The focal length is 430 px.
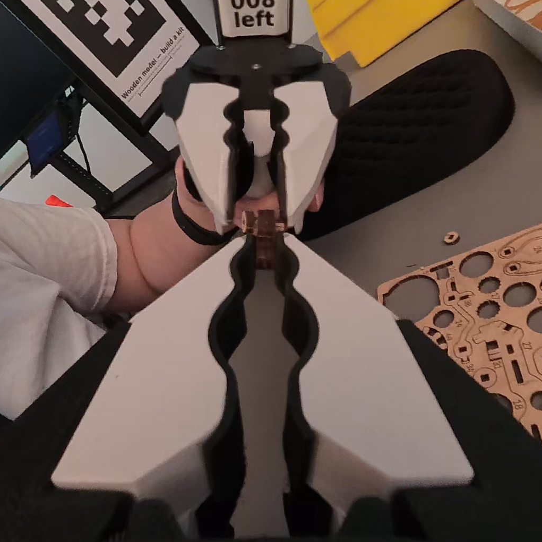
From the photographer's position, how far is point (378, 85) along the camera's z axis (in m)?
0.399

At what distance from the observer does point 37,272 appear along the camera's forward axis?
392 millimetres

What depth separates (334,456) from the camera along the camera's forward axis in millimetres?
67

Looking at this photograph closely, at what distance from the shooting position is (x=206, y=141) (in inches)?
6.73

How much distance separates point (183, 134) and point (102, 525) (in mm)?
152

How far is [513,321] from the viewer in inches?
7.17

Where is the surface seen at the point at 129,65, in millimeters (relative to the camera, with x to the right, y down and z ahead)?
(-256, -367, 766)

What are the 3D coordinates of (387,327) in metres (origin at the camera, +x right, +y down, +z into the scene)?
(0.025, 0.012, 0.094)

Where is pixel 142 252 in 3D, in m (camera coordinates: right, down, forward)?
(-0.141, -0.020, 0.462)

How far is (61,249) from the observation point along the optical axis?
41.8 cm

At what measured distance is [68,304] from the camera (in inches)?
15.58

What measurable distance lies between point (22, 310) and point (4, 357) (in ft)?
0.137

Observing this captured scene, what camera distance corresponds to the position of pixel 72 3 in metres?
0.697

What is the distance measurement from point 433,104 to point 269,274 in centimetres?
16.4

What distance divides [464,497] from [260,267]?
9.7 cm

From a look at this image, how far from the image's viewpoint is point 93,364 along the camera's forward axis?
0.084 metres
